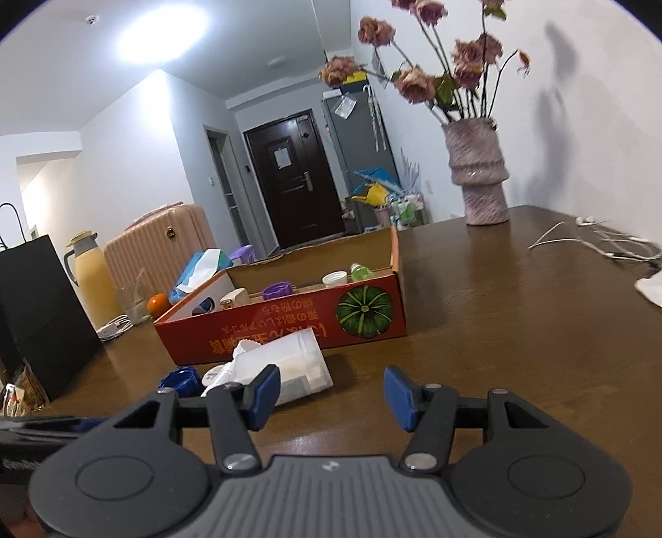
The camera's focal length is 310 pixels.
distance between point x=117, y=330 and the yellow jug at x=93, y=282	8.4 in
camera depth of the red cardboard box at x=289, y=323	12.9 in
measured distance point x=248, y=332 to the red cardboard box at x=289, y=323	2.1 in
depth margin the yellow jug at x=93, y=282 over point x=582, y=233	12.0 in
